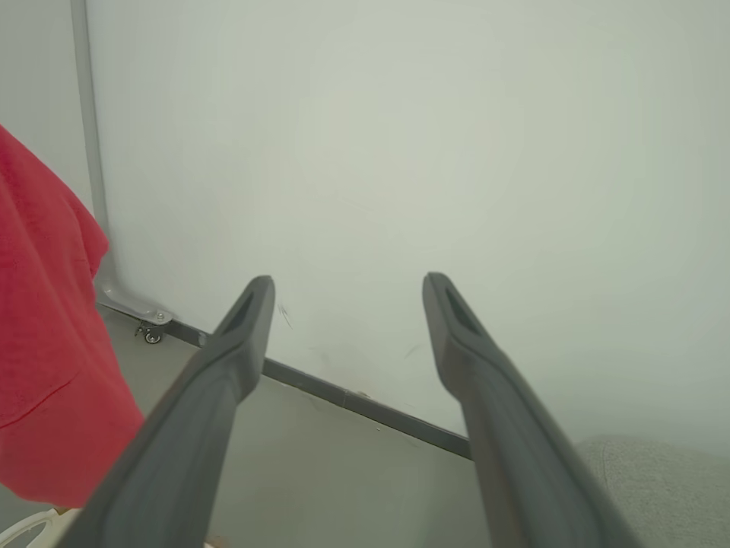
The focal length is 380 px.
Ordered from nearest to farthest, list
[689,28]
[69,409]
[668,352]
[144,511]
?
[144,511], [69,409], [689,28], [668,352]

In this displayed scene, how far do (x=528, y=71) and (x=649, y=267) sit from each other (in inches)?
12.84

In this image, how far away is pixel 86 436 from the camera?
0.250 meters

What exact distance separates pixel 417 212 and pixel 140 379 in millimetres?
703

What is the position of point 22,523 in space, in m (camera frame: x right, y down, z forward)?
(-0.382, 0.277, 0.352)

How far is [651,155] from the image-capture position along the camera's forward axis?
531 mm

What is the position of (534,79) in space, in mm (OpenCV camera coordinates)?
(226, -260, 545)

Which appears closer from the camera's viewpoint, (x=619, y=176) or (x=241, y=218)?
(x=619, y=176)

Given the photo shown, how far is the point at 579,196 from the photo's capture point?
0.574 m

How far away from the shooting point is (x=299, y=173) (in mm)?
703

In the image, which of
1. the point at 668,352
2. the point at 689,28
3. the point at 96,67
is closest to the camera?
the point at 689,28

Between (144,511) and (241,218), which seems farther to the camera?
(241,218)

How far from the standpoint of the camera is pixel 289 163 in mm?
703

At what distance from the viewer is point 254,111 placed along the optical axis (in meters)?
0.693

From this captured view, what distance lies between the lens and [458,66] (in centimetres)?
56.8

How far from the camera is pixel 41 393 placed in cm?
22.0

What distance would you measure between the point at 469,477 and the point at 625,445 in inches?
16.40

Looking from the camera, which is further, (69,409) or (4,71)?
(4,71)

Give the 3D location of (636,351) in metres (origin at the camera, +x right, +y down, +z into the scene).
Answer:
(0.430, 0.124, 0.621)

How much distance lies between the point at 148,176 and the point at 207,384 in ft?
2.969

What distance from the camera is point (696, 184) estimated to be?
52.6cm

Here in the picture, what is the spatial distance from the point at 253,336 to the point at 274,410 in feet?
2.597

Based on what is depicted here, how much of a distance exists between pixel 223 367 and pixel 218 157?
0.760 meters
